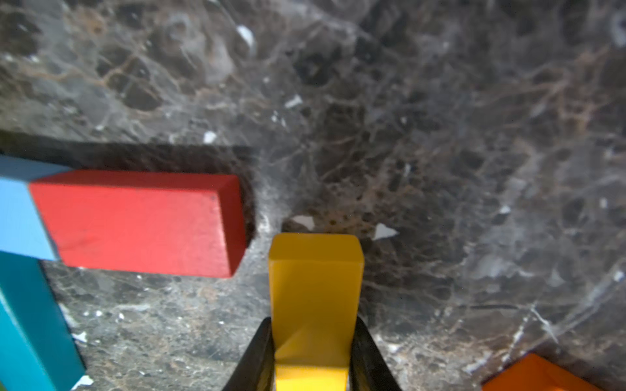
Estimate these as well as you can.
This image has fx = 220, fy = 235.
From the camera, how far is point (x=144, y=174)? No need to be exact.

72mm

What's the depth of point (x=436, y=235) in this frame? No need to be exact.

75mm

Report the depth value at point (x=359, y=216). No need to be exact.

75mm

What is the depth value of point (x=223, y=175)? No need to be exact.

72mm

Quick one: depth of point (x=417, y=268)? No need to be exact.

81mm

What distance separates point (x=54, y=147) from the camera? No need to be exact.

75mm

